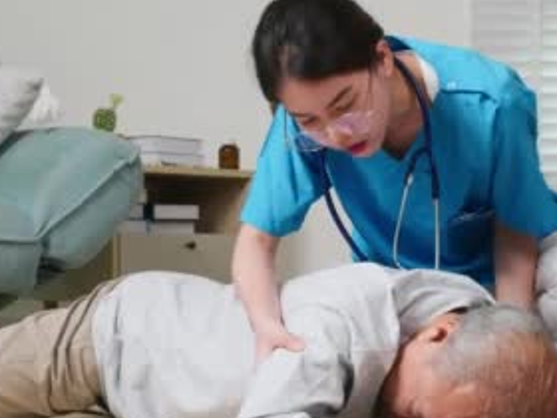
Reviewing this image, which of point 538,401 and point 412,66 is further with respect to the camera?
point 412,66

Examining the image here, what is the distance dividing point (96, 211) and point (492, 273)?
0.87 meters

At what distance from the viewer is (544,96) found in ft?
11.8

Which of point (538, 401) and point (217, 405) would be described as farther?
point (217, 405)

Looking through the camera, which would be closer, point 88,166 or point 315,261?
point 88,166

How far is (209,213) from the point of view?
355 centimetres

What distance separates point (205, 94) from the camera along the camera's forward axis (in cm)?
373

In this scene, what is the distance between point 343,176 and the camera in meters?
1.89

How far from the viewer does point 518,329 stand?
55.0 inches

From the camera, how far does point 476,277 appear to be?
199 cm

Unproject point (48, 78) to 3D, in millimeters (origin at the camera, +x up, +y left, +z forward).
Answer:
(382, 674, 3788)

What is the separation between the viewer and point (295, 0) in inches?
61.9

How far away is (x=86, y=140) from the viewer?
259 centimetres

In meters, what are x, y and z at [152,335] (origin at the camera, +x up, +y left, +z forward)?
(-0.18, 0.18, 1.78)

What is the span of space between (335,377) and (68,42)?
2.53m

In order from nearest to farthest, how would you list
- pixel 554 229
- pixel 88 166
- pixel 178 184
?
pixel 554 229 → pixel 88 166 → pixel 178 184

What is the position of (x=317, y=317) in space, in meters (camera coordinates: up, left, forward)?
(-0.13, -0.04, 1.49)

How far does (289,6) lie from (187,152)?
5.99 ft

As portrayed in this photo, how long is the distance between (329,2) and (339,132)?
156 millimetres

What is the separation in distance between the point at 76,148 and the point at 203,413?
975 millimetres

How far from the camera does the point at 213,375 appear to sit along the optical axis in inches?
66.6

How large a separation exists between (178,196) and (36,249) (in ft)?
3.72

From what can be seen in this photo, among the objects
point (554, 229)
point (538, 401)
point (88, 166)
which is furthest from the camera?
point (88, 166)
